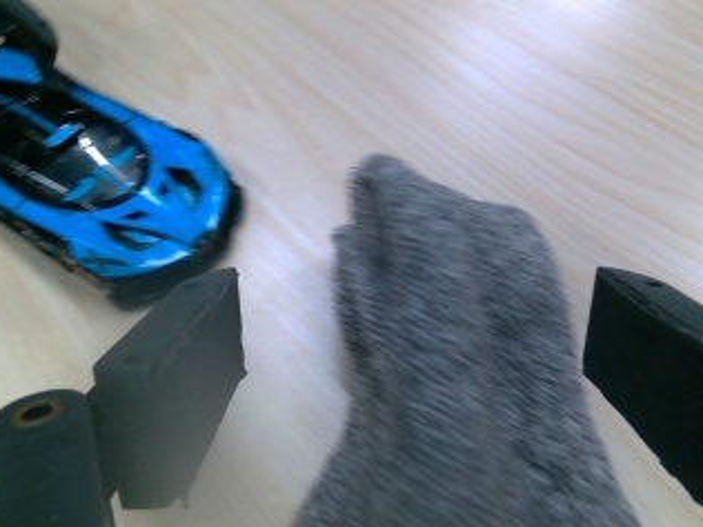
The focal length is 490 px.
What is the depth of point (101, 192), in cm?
17.5
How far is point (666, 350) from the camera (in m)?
0.077
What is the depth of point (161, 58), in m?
0.255
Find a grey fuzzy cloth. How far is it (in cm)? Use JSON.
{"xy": [468, 454], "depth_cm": 9.4}
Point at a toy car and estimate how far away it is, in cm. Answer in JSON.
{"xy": [105, 183], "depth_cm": 17.7}
